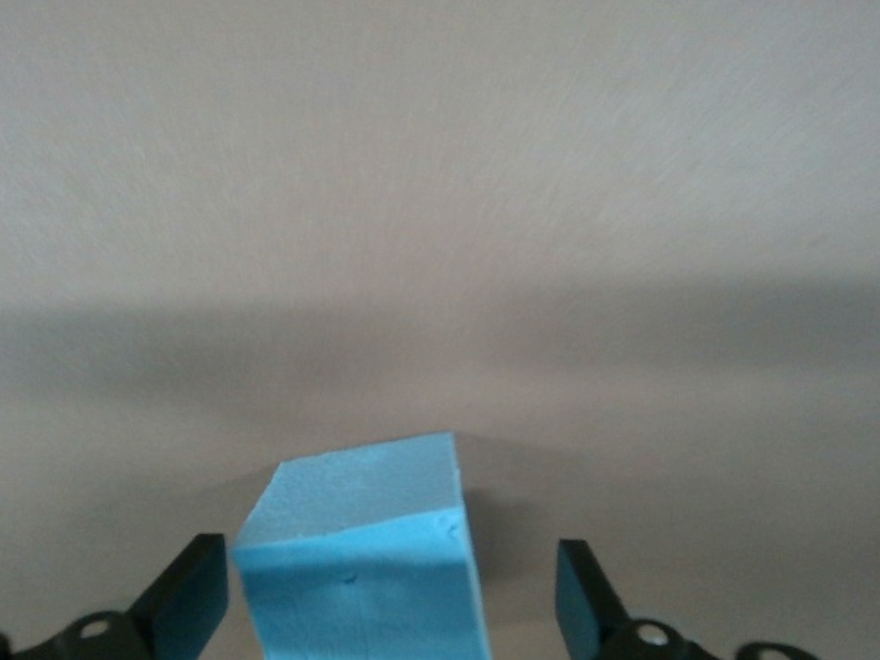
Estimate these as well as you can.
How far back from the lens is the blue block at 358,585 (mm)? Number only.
132
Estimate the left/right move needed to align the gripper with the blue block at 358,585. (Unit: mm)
6 to the left
